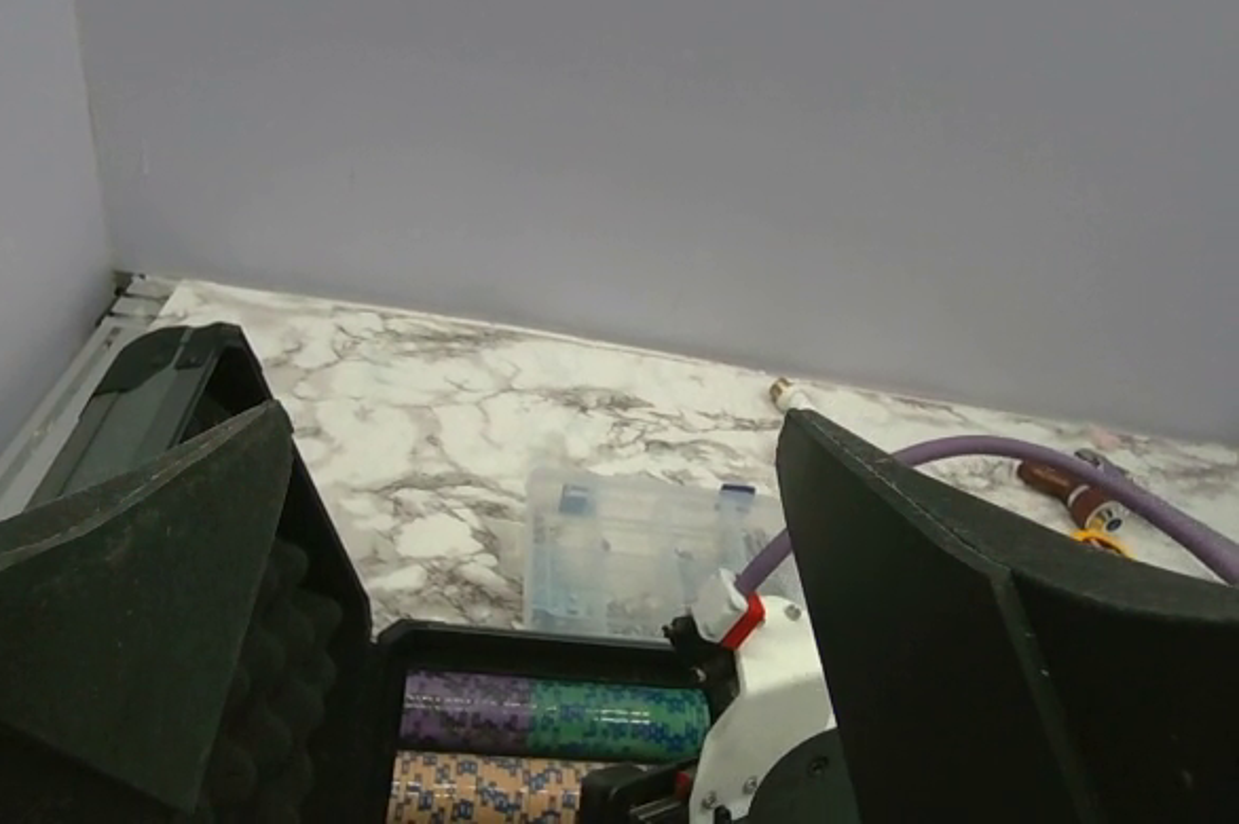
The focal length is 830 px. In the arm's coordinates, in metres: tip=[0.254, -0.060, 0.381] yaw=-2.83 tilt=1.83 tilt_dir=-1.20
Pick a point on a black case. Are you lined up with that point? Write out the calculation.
Black case: pixel (178, 381)
Going straight down, the gripper lands: below the image
Offset right in the image ≈ -0.117 m
Offset up in the image ≈ 0.127 m
Image right, in the arm's axes = (cos(yaw), sin(yaw)) = (cos(-2.83), sin(-2.83)) = (-0.952, -0.307)
Image up, in the arm's axes = (-sin(yaw), cos(yaw)) = (0.307, -0.952)
Move = offset right × image right + offset up × image up = -0.117 × (-0.952, -0.307) + 0.127 × (0.307, -0.952) = (0.150, -0.085) m
Goal = tip + move = (0.254, -0.060) + (0.150, -0.085) = (0.404, -0.145) m
Distance to move = √(0.150² + (-0.085)²) = 0.172 m
Lined up (within 0.02 m)? 0.172 ≥ 0.02, so no
